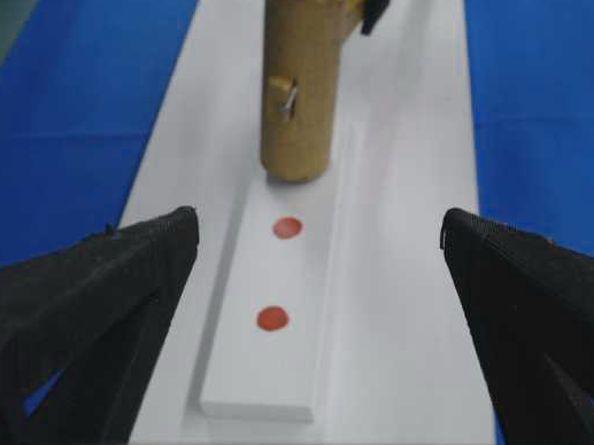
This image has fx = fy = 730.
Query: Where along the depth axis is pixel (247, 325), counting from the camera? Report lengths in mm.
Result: 379
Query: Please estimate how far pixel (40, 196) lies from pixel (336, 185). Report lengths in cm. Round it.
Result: 20
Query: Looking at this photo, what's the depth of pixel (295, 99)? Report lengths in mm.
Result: 383
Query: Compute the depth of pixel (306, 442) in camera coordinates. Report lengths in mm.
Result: 353
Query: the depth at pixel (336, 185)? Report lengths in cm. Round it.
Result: 43
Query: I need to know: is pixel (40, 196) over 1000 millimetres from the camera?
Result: no
